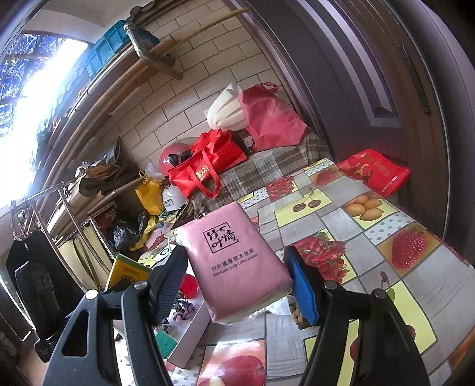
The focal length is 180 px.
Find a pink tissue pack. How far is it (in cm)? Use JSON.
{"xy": [234, 258], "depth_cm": 10.4}
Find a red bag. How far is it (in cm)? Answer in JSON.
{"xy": [375, 172], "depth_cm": 57.8}
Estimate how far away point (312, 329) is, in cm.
19.2
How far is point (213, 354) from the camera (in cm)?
21.6
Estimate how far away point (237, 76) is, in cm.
102.3
